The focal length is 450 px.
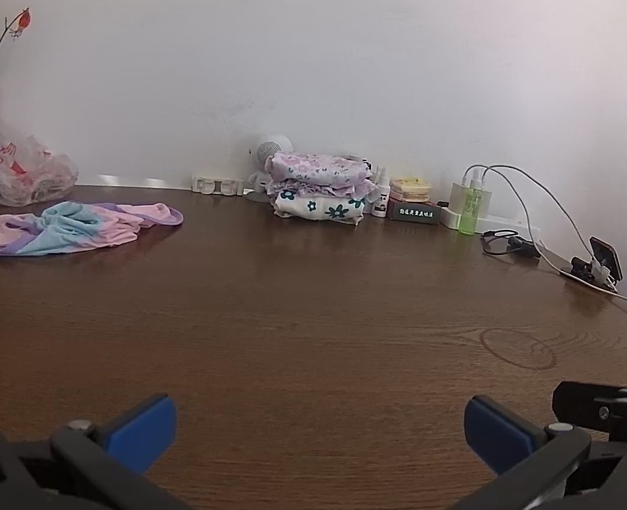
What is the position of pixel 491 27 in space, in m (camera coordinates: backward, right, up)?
(-0.829, 0.385, 0.509)

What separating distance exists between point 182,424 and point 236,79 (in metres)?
0.754

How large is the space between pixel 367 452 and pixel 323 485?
0.124 ft

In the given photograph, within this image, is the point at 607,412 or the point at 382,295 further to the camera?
the point at 382,295

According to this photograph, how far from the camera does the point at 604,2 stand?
812 mm

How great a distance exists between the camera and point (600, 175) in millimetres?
954

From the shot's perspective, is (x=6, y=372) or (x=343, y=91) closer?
(x=6, y=372)

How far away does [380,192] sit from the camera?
0.824 meters

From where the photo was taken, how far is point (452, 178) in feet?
3.047

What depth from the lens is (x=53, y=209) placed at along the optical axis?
0.514 meters

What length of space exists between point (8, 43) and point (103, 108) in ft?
1.021

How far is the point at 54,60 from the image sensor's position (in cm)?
76.5

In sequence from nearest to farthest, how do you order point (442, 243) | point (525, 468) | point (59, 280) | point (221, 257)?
point (525, 468)
point (59, 280)
point (221, 257)
point (442, 243)

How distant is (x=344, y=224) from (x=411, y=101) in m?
0.343

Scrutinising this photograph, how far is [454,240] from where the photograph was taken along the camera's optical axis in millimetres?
738

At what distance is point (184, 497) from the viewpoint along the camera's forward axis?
17.7cm

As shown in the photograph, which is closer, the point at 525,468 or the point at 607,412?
the point at 525,468

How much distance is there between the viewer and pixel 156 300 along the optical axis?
0.373 metres

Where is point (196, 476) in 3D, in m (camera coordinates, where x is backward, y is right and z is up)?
(-0.191, -0.058, -0.106)

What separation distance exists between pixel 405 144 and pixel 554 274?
1.358 ft

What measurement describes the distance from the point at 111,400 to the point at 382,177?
0.684 metres

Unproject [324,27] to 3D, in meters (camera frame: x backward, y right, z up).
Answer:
(-0.811, 0.021, 0.460)

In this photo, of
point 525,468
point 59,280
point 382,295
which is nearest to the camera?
point 525,468
